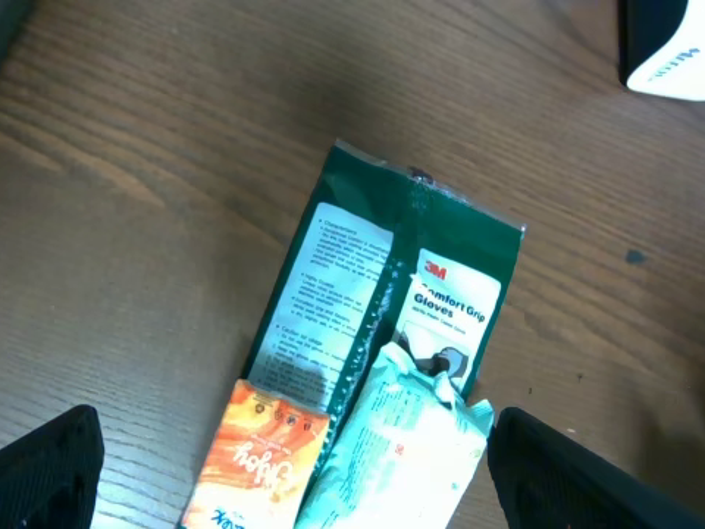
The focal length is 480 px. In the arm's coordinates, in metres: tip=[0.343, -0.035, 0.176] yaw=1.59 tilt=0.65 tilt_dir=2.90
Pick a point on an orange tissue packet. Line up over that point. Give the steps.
Orange tissue packet: pixel (270, 432)
Spot straight below the gripper: (227, 375)
Error right in the image ~ 0.020 m
Error up in the image ~ -0.024 m
Image right, in the arm's axes = (cos(yaw), sin(yaw)) = (cos(1.59), sin(1.59)) = (-0.019, 1.000)
Image up, in the arm's axes = (-sin(yaw), cos(yaw)) = (-1.000, -0.019)
Move = error right * image right + error up * image up = 0.020 * (-0.019, 1.000) + (-0.024) * (-1.000, -0.019) = (0.024, 0.020) m
New position = tip + move = (0.343, -0.035) + (0.024, 0.020) = (0.367, -0.015) m
Length of the move = sqrt(0.024**2 + 0.020**2) = 0.031 m
Lined up already (within 0.02 m)? 0.031 >= 0.02, so no
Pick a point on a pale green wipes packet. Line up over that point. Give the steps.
Pale green wipes packet: pixel (409, 450)
Spot straight below the gripper: (227, 375)
Error right in the image ~ 0.092 m
Error up in the image ~ -0.036 m
Image right, in the arm's axes = (cos(yaw), sin(yaw)) = (cos(1.59), sin(1.59)) = (-0.019, 1.000)
Image up, in the arm's axes = (-sin(yaw), cos(yaw)) = (-1.000, -0.019)
Move = error right * image right + error up * image up = 0.092 * (-0.019, 1.000) + (-0.036) * (-1.000, -0.019) = (0.034, 0.093) m
New position = tip + move = (0.343, -0.035) + (0.034, 0.093) = (0.377, 0.058) m
Length of the move = sqrt(0.034**2 + 0.093**2) = 0.099 m
Lined up already (within 0.02 m)? 0.099 >= 0.02, so no
